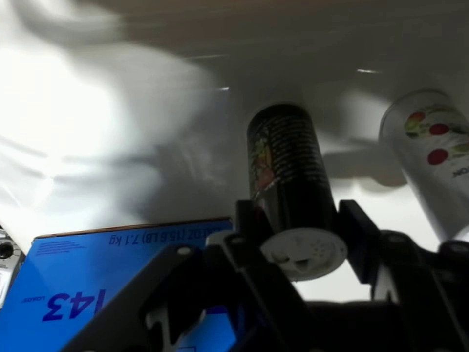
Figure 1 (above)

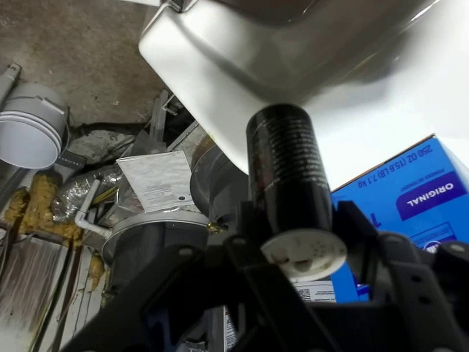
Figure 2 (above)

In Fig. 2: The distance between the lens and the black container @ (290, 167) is 6.5 in.
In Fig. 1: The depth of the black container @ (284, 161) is 6.8 in.
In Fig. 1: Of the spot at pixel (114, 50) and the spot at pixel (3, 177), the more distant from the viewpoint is the spot at pixel (3, 177).
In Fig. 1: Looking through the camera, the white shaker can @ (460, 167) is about 6.2 in away.
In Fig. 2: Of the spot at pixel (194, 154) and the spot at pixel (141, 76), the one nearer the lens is the spot at pixel (194, 154).
